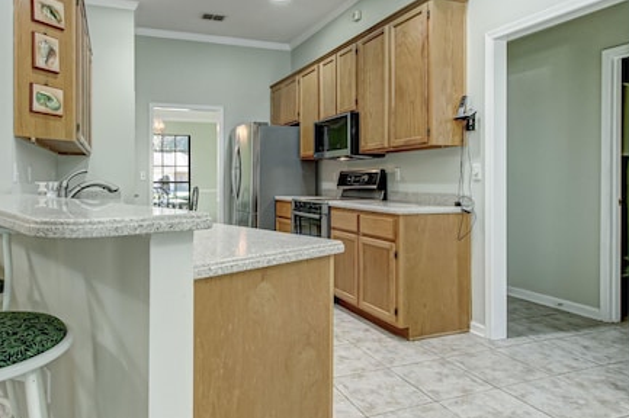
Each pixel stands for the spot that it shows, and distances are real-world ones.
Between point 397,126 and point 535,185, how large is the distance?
1.46m

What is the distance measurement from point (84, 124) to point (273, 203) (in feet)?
7.65

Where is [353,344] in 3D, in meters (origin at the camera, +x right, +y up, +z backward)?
(0.24, -0.88, -3.08)

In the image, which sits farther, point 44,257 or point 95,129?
point 95,129

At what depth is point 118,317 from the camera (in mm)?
1062

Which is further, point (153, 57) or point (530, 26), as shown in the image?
point (153, 57)

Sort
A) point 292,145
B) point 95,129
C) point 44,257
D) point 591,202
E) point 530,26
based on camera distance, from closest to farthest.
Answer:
point 44,257
point 530,26
point 591,202
point 95,129
point 292,145

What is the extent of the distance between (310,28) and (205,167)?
6.28 meters

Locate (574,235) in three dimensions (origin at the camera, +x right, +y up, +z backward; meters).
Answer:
(2.06, -0.20, -3.91)

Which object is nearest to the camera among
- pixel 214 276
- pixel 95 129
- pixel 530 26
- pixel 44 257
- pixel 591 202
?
pixel 214 276

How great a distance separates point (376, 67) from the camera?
380cm

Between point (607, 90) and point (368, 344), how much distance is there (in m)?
2.61

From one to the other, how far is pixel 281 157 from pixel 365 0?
1877mm

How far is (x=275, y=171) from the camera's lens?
17.0ft

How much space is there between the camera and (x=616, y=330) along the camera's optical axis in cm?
350

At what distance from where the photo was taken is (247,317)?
1.26m

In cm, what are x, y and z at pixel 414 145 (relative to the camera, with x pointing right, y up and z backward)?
(73, 48, -345)

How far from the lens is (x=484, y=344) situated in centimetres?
313

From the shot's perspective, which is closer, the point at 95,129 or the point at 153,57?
the point at 95,129

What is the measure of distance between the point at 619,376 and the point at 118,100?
15.2 feet

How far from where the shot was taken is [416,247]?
3.18 metres

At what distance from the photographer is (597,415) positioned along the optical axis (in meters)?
2.23

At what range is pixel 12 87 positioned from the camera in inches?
82.2
